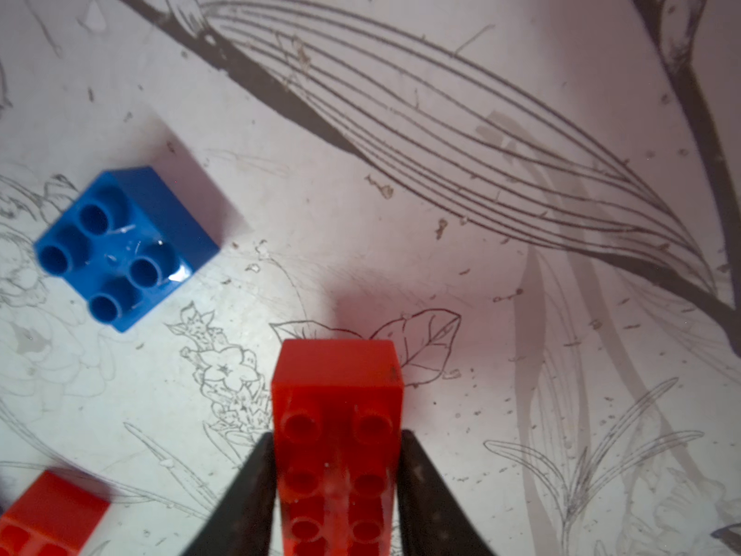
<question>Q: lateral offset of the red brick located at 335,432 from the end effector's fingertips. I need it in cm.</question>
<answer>0.1 to the left</answer>
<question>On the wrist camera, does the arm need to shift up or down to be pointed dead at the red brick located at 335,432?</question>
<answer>up</answer>
